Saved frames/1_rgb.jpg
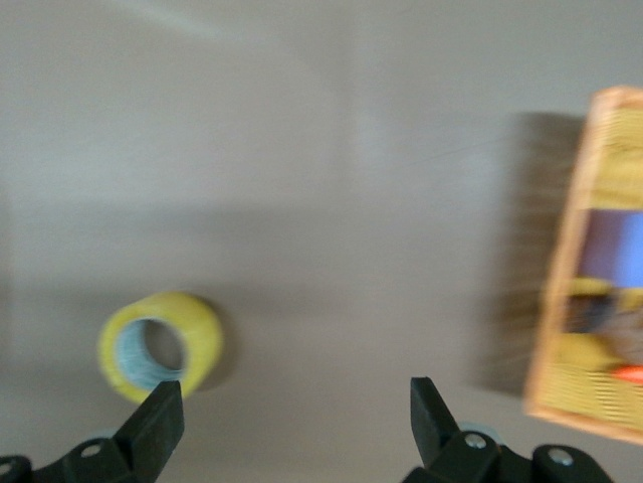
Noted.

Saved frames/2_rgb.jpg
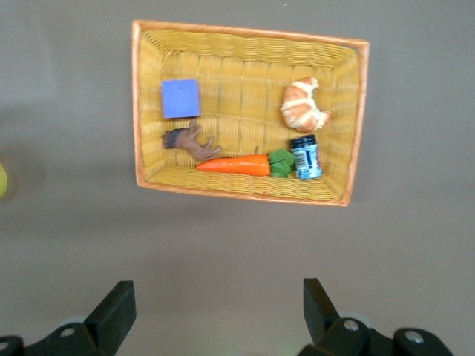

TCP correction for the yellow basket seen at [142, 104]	Left: 15.4 cm / up: 15.0 cm
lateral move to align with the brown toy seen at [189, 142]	Left: 7.8 cm
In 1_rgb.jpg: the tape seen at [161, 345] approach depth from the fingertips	25.8 cm
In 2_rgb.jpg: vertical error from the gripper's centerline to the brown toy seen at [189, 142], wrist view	Up: 8.5 cm
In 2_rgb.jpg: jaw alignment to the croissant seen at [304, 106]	Right: 12.9 cm / up: 14.7 cm
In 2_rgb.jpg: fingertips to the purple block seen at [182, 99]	Left: 8.3 cm / up: 15.8 cm / forward: 34.7 cm
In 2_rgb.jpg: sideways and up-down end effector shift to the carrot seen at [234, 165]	Right: 0.5 cm / up: 4.1 cm
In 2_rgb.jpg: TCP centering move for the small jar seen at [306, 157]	Right: 13.5 cm / up: 5.7 cm
